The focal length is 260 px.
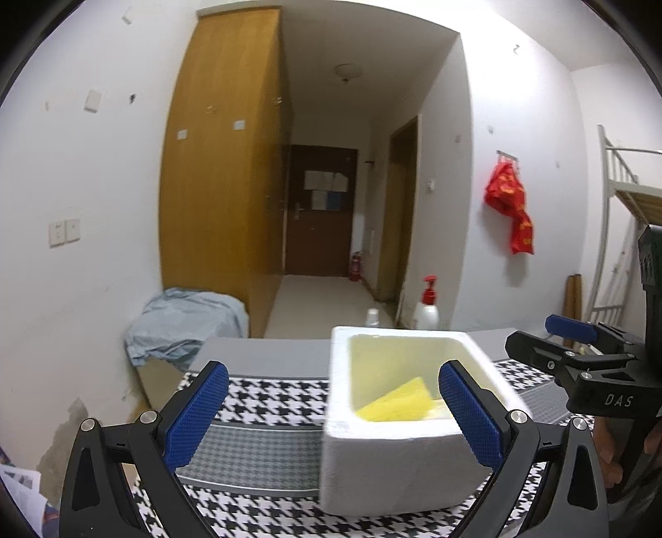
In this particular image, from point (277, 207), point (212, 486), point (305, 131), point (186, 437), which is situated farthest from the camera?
point (305, 131)

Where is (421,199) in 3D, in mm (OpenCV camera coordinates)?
(735, -734, 1935)

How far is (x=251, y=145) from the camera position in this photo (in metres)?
1.176

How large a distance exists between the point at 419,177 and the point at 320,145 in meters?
2.138

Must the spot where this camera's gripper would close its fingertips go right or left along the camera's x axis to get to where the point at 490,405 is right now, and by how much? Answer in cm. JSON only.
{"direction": "right", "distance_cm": 5.7}

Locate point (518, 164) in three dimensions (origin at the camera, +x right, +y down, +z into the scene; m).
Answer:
(1.254, -0.841, 1.234)

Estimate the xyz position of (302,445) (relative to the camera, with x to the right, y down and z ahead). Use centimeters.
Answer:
(-4.2, 21.7, 30.3)

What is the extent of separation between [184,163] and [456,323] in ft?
6.353

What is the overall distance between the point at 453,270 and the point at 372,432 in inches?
61.73

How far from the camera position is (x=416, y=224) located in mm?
2057

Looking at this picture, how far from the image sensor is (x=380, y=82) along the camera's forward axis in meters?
2.055

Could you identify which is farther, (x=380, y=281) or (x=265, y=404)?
(x=380, y=281)

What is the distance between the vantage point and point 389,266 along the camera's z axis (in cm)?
292.4

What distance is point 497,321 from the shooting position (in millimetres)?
1558

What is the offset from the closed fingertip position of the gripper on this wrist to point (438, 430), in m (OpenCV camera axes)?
(0.076, 0.067, 0.021)

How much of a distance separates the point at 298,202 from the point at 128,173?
9.719 feet

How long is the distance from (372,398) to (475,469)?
177mm

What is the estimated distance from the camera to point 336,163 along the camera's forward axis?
3547mm

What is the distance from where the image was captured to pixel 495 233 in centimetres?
136.2

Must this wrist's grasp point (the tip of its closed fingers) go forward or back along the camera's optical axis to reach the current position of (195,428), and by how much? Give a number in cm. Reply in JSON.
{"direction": "back", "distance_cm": 5.7}

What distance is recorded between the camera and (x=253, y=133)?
1.155 meters

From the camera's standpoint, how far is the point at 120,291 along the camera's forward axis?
899 millimetres

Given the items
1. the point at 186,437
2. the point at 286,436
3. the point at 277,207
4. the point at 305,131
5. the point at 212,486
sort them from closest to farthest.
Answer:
the point at 186,437 < the point at 212,486 < the point at 286,436 < the point at 277,207 < the point at 305,131

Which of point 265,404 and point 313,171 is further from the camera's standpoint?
point 313,171

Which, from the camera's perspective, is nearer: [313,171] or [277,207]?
[277,207]

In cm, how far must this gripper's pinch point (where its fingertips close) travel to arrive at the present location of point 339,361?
11.5

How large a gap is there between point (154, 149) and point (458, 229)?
6.193 feet
